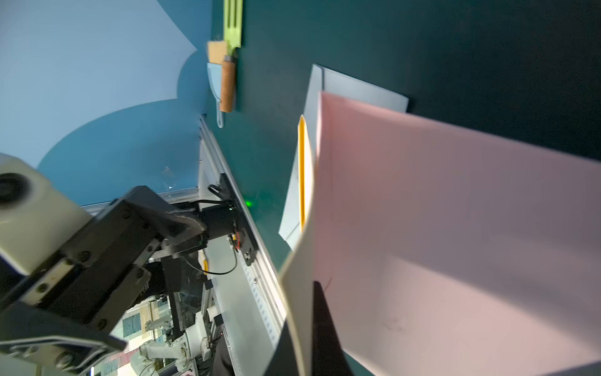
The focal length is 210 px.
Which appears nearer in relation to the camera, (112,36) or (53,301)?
(53,301)

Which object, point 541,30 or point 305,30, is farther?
point 305,30

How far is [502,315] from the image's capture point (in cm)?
12.2

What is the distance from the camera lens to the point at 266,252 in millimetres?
372

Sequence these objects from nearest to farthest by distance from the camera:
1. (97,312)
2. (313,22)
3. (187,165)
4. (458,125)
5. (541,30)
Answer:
(541,30) → (458,125) → (97,312) → (313,22) → (187,165)

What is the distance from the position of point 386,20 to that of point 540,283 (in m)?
0.176

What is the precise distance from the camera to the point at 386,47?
0.156 meters

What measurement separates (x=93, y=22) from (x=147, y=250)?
0.456m

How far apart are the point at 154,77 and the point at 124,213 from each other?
1.444 ft

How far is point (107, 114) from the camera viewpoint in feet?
1.655

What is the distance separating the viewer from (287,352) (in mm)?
64

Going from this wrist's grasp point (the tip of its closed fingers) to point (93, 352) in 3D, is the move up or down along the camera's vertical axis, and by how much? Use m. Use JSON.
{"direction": "down", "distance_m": 0.052}

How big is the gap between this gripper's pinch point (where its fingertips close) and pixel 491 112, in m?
0.134

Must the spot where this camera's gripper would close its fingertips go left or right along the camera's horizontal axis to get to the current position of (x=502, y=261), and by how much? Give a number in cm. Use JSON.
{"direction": "right", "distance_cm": 11.5}

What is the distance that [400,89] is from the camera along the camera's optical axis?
0.497 feet

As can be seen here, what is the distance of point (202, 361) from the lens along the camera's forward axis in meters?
0.893

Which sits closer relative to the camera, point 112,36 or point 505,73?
point 505,73

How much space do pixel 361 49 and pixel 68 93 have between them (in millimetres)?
612

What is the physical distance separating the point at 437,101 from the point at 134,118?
66.0 cm

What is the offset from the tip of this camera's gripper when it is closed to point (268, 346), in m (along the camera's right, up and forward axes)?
(-0.065, -0.263, 0.321)

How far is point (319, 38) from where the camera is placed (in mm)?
208

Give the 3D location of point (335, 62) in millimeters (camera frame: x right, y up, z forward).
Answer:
(32, 98, 196)

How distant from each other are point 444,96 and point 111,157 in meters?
0.748

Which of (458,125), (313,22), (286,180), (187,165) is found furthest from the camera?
(187,165)

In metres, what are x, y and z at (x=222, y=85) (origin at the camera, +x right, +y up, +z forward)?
(-0.140, 0.150, 0.373)

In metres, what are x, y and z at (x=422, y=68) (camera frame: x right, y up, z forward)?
(0.080, 0.066, 0.139)

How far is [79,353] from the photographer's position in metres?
0.133
